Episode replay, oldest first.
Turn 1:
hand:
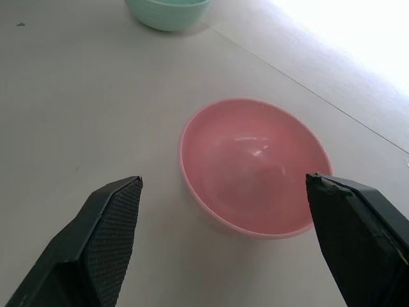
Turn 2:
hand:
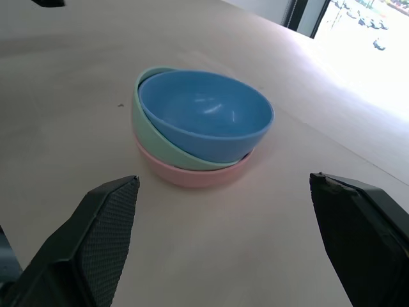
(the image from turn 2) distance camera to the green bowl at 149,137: 22.5 cm.
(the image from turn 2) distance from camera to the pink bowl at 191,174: 23.4 cm.
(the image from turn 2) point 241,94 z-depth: 29.9 cm.
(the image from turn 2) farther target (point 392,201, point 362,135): Point 362,135.
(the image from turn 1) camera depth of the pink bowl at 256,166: 25.5 cm.
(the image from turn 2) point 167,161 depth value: 23.1 cm.
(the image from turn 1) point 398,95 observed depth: 39.5 cm.
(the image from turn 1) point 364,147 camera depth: 32.0 cm.
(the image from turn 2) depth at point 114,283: 7.4 cm.
